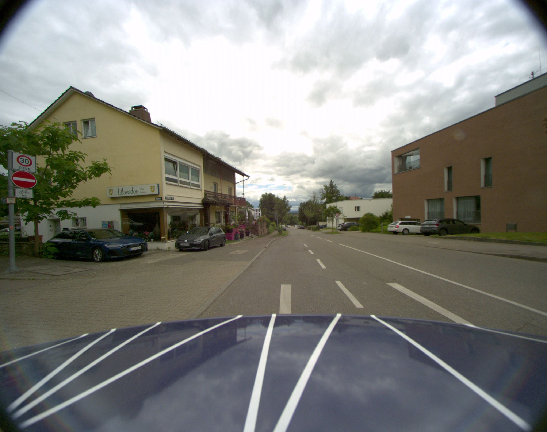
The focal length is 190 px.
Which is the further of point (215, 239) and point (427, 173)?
point (427, 173)

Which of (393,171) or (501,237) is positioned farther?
(393,171)

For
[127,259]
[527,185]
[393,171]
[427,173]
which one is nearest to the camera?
[127,259]

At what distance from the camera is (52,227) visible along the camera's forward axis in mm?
13010

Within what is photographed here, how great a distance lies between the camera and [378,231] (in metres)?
27.3

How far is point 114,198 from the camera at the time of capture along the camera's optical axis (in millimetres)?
11515

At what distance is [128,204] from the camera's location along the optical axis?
11.5m

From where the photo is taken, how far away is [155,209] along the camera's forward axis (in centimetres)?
1118

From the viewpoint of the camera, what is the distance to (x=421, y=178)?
2299 cm

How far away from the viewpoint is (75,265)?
8229 millimetres

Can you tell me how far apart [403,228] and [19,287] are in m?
25.1

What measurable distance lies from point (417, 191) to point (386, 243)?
13.7 meters

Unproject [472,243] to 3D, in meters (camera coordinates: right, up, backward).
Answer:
(12.21, -1.54, -11.84)

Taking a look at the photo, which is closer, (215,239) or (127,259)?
(127,259)

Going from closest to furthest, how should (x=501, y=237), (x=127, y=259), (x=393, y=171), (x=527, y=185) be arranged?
(x=127, y=259) < (x=501, y=237) < (x=527, y=185) < (x=393, y=171)

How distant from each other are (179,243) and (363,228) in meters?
25.2

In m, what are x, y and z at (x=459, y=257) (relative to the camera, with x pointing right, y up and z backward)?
(8.05, -1.71, -8.35)

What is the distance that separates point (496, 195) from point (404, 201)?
9462mm

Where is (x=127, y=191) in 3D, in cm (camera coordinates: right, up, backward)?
(-868, 157, -1133)

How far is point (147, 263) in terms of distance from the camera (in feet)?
27.8

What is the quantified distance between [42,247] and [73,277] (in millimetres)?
4646

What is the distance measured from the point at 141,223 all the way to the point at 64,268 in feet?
27.9

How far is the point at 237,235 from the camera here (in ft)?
64.4
